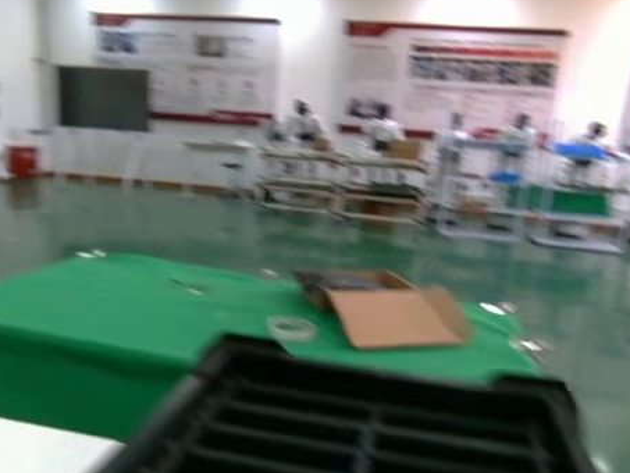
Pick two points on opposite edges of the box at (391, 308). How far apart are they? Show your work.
Actual size: about 30.2 cm
Opposite edges: (323, 311), (460, 306)
Size in pixels = sqrt((460 - 323)^2 + (311 - 306)^2) = 137 px
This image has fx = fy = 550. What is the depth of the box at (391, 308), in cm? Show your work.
Distance from the camera = focal length * actual size / size in pixels = 550 * 30.2 / 137 = 121.2 cm
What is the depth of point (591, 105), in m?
6.130
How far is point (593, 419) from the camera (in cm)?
263.0
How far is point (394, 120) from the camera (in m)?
6.669
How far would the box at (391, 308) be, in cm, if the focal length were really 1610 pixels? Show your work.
Distance from the camera = focal length * actual size / size in pixels = 1610 * 30.2 / 137 = 354.9 cm
